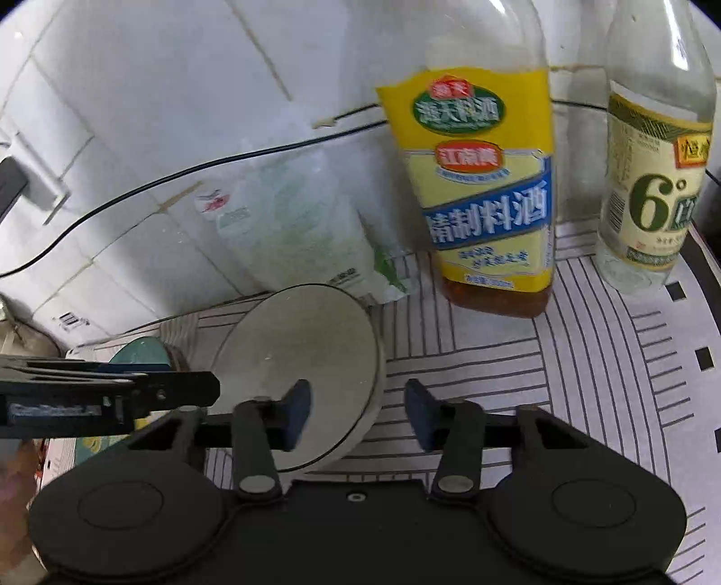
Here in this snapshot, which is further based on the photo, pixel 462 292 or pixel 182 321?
pixel 182 321

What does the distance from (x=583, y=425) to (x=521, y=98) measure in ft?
0.54

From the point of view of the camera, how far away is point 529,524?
0.138 feet

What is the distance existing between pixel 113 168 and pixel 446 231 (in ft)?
0.83

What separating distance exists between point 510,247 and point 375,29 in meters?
0.14

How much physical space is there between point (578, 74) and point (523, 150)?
0.352ft

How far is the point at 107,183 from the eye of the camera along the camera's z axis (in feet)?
0.68

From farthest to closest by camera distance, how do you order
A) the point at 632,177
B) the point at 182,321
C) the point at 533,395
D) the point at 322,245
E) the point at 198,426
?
1. the point at 182,321
2. the point at 322,245
3. the point at 533,395
4. the point at 632,177
5. the point at 198,426

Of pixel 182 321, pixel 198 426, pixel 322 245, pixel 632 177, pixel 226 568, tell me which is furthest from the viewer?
pixel 182 321

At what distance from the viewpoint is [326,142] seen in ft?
0.56

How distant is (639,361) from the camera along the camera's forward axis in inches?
5.89

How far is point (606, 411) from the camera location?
146mm

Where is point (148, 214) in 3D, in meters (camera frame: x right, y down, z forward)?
(-0.182, -0.083, 0.241)

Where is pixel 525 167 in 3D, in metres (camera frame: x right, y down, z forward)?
(0.067, -0.058, 0.115)

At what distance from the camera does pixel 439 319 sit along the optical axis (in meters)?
0.22

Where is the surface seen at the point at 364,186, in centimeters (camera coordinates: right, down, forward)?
(0.4, -8.3, 21.4)

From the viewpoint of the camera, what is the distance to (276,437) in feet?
0.28

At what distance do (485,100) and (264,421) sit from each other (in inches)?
5.04

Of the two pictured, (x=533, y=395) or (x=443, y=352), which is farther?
(x=443, y=352)

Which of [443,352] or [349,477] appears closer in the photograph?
[349,477]

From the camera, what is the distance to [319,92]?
0.17 meters

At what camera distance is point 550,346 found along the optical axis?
7.10 inches

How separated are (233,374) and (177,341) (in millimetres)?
183
